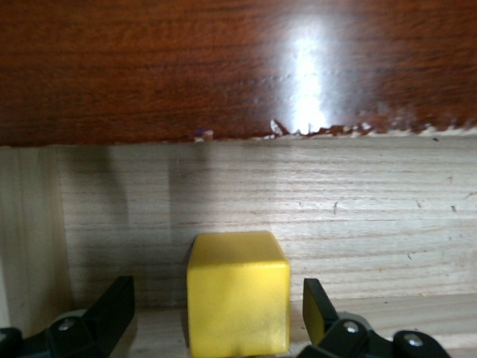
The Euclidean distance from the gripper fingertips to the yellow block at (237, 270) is 3.6 cm.
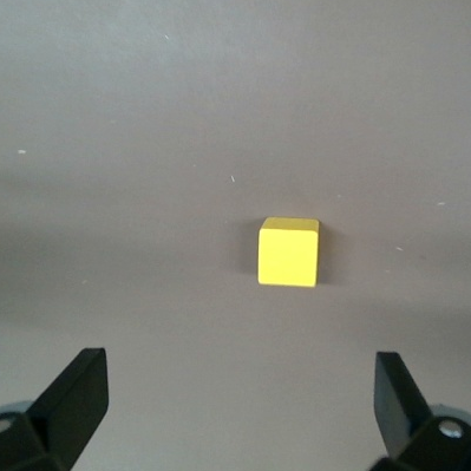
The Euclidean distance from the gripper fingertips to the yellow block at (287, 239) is 23.3 cm.
